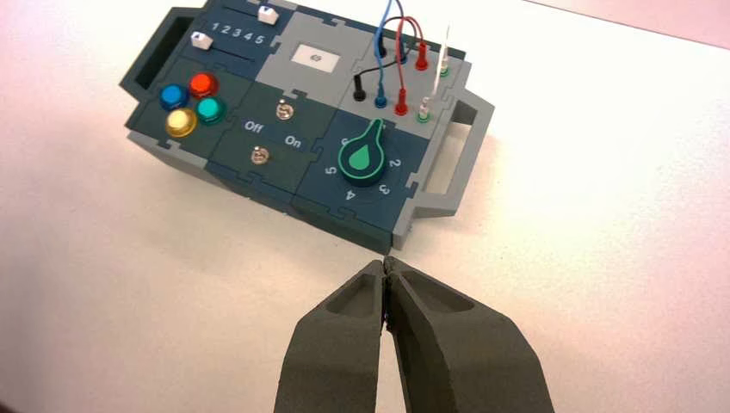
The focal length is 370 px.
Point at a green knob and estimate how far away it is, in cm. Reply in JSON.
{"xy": [361, 159], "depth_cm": 33.3}
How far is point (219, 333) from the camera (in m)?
0.41
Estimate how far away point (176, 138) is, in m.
0.38
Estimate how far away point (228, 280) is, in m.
0.42
